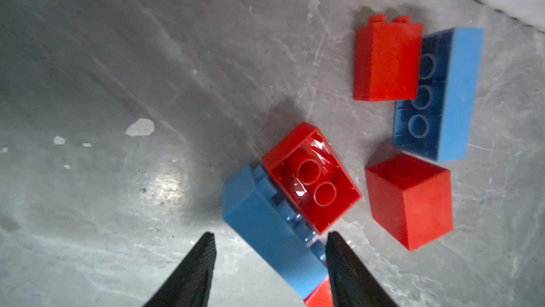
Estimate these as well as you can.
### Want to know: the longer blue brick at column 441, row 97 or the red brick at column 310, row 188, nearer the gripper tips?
the red brick

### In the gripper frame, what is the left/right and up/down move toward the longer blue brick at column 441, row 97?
right: 8.7 cm, up: 5.4 cm

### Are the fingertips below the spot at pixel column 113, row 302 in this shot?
no

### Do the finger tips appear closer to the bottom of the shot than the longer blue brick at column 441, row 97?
yes

